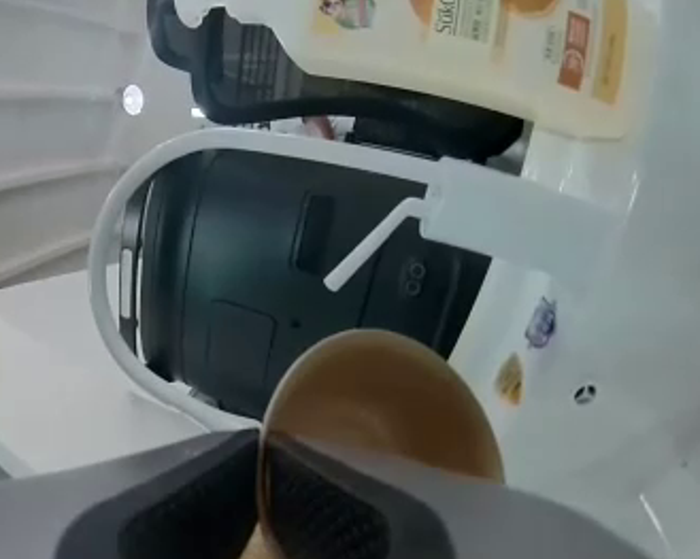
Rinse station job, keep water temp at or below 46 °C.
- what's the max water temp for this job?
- 46 °C
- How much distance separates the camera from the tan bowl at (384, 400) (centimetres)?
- 14.7 cm
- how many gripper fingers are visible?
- Two
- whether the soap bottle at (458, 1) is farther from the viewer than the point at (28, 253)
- Nope
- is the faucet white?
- Yes, it's white
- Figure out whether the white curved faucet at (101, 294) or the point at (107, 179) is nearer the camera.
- The white curved faucet at (101, 294)
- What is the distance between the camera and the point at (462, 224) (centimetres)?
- 20.6 cm
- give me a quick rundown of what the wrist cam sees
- The gripper is at the bottom of the frame, holding a rounded brown container. Past it there's a white curved faucet with a thin lever, glossy white surfaces with small stickers, and a dark boxy object behind. A pale bottle with orange and yellow label graphics is at the top.
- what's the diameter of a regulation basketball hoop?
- 18 inches, about 46 cm
